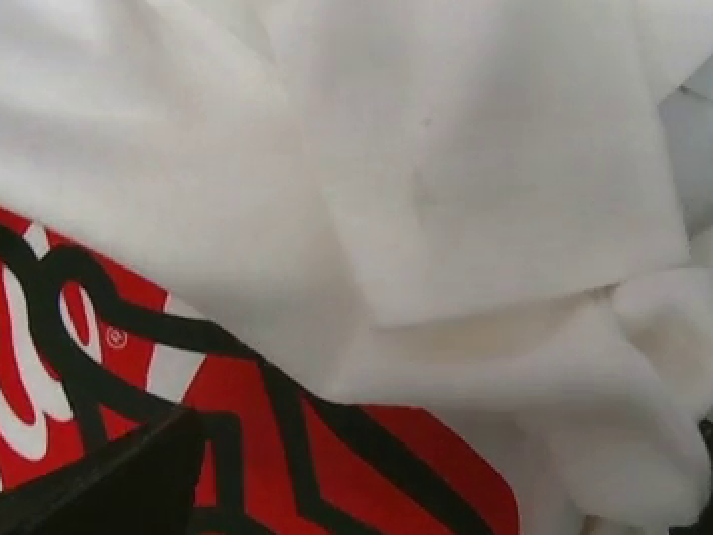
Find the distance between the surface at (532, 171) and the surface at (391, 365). 4.0cm.
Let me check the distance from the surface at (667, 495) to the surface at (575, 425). 1.9cm.
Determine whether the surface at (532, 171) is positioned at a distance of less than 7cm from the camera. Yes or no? No.
